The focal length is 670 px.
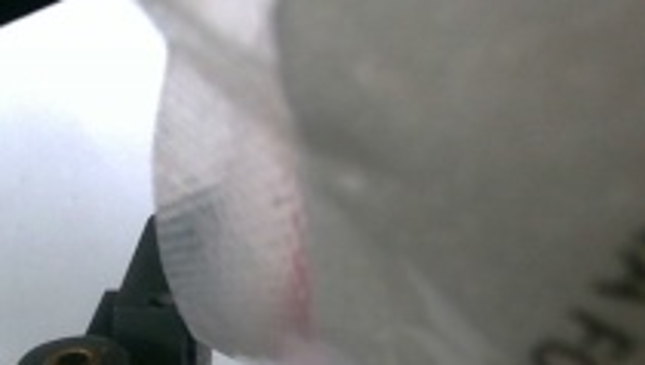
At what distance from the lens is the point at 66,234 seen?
0.873 ft

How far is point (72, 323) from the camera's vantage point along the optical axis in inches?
9.37

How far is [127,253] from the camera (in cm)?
25.7

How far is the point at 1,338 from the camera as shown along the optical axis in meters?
0.237

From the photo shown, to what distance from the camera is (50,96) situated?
12.82 inches

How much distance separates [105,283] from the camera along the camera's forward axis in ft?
0.813

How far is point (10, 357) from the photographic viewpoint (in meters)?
0.231

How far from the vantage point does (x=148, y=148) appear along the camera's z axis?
295 millimetres

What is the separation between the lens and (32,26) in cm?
37.0
